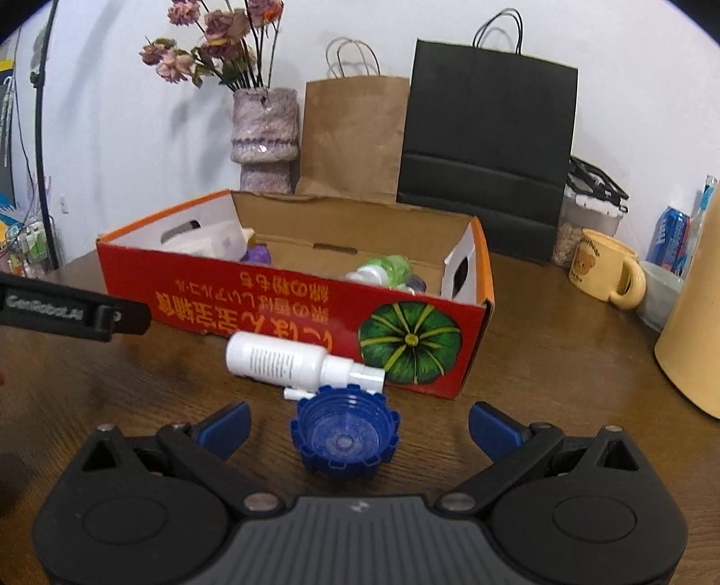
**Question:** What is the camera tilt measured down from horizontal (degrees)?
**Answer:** 26°

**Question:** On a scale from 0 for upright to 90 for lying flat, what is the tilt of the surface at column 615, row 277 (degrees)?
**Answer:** 3°

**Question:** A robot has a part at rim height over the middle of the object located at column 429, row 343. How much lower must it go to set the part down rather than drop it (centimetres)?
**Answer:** 6.9 centimeters

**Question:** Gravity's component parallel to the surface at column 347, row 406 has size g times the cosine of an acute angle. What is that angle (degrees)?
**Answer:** 51°

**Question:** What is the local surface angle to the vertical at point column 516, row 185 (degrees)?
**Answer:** 2°

